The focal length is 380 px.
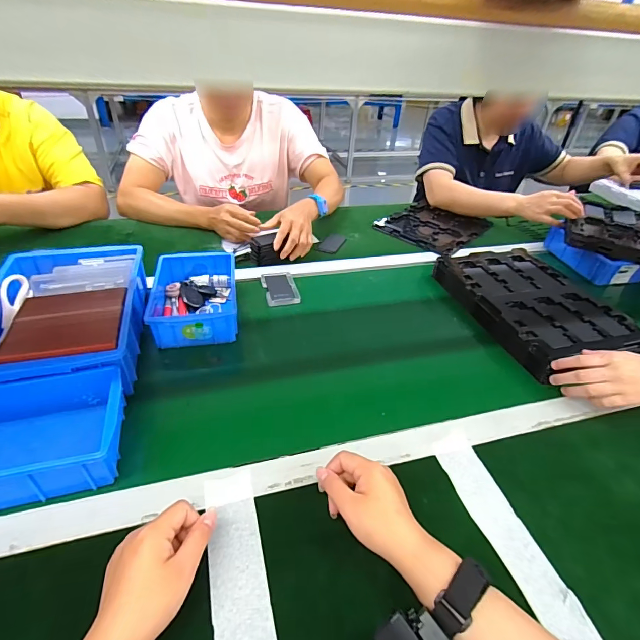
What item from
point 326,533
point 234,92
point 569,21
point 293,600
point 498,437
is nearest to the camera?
point 569,21

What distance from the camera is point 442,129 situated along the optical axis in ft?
3.752

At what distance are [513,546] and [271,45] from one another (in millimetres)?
1796

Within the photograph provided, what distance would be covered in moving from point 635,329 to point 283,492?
64.5 centimetres

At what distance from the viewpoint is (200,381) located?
55.5 centimetres

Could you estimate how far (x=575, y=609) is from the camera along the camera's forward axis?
354 mm

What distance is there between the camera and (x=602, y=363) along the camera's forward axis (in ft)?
1.707

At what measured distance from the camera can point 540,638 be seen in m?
0.294

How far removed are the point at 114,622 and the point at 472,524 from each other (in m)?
0.338

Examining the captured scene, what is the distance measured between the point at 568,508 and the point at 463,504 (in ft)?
0.388

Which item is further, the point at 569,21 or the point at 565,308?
the point at 565,308

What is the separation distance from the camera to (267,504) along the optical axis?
1.349 ft

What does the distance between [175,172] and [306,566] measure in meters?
0.971

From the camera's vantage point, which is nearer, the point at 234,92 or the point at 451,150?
the point at 234,92

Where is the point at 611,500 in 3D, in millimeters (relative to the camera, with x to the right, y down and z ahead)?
(336, 208, 442)

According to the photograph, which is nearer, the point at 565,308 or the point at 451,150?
the point at 565,308

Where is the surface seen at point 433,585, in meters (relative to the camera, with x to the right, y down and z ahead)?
(0.094, 0.219, 0.317)

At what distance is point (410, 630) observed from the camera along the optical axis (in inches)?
11.63

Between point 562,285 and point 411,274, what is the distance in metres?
0.293

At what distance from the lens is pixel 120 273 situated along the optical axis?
606 mm

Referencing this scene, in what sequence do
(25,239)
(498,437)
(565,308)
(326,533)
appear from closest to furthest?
(326,533) → (498,437) → (565,308) → (25,239)

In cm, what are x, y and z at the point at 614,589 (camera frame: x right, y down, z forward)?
(28.3, 25.9, 36.8)

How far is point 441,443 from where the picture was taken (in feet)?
1.588
